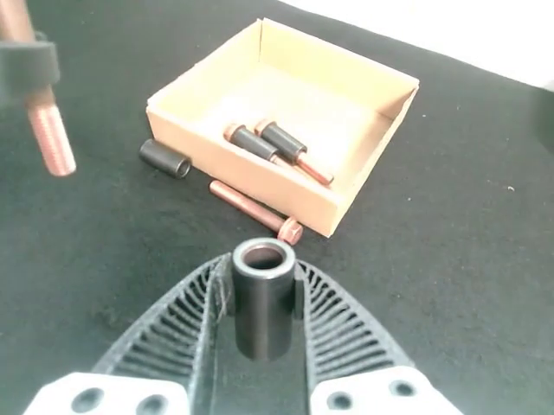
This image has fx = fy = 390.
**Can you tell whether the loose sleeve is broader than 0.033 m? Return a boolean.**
false

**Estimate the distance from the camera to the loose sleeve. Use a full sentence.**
The distance between the camera and the loose sleeve comes out to 0.283 m.

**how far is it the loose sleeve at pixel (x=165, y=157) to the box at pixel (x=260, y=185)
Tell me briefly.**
Straight-line distance, the loose sleeve to the box: 0.075 m.

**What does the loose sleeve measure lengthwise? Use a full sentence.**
The physical length of the loose sleeve comes to roughly 0.038 m.

